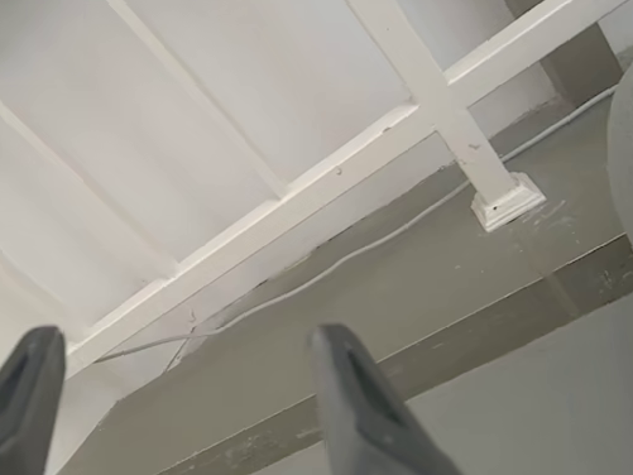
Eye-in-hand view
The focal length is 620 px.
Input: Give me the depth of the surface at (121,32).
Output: Estimated at 93.0cm.
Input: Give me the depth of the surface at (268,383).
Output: Estimated at 86.3cm.
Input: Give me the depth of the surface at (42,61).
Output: Estimated at 93.6cm.
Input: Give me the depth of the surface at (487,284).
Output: Estimated at 75.9cm.
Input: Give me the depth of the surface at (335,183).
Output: Estimated at 79.5cm.
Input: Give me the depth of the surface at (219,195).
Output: Estimated at 107.0cm.
